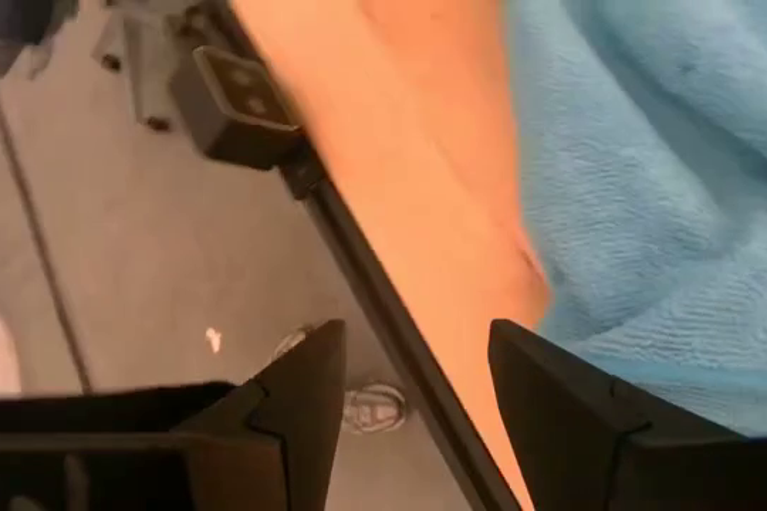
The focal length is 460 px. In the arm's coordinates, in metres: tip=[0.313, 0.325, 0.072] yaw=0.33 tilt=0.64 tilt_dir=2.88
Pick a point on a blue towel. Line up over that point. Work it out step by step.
Blue towel: at (676, 91)
Going straight down, the gripper lands at: (521, 302)
Offset right in the image ≈ 0.051 m
Offset up in the image ≈ 0.074 m
Image right, in the arm's axes = (cos(yaw), sin(yaw)) = (cos(0.33), sin(0.33)) = (0.946, 0.324)
Image up, in the arm's axes = (-sin(yaw), cos(yaw)) = (-0.324, 0.946)
Move = offset right · image right + offset up · image up = 0.051 · (0.946, 0.324) + 0.074 · (-0.324, 0.946) = (0.024, 0.087) m
Goal = tip + move = (0.313, 0.325) + (0.024, 0.087) = (0.337, 0.412) m
Length of the move = √(0.024² + 0.087²) = 0.090 m
Lined up before moving (within 0.02 m)? 0.090 ≥ 0.02, so no
